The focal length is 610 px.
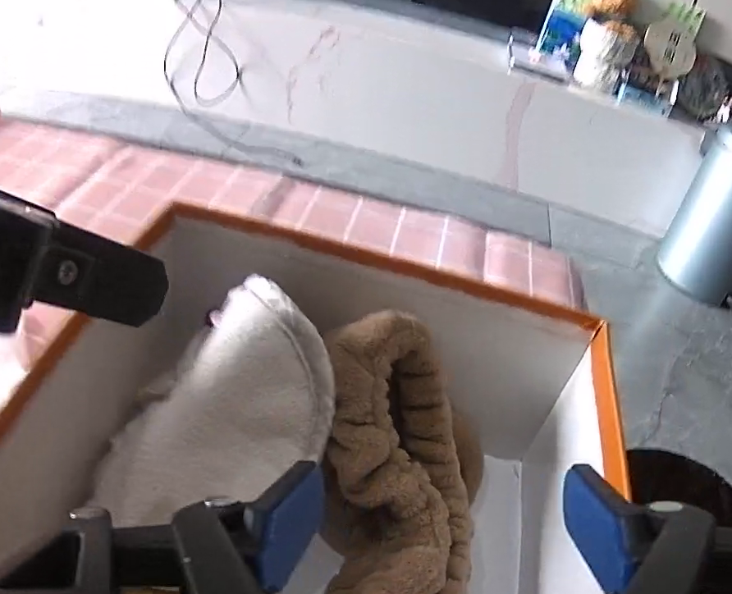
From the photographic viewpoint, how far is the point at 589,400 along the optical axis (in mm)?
255

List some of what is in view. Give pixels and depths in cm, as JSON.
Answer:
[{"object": "box", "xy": [607, 401], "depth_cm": 23.5}]

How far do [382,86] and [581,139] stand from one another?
19.82 inches

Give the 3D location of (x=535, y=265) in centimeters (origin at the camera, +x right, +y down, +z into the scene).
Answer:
(14.3, -2.8, 50.8)

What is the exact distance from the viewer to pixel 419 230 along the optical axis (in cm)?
52.0

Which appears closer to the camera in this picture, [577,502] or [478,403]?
[577,502]

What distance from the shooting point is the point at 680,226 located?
1331 mm

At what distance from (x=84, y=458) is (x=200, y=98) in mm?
1472

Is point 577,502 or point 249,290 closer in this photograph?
point 577,502

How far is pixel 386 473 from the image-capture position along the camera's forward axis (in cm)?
25.4

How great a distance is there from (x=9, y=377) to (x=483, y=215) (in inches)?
48.67

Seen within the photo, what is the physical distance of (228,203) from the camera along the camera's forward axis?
506mm

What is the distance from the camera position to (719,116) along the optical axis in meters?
1.391

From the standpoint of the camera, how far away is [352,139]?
5.074 feet

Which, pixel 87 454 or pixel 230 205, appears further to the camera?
pixel 230 205

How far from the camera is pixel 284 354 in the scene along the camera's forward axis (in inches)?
9.56

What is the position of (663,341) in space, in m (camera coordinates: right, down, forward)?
(0.618, 0.090, 1.180)

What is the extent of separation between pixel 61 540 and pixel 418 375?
21.3 cm
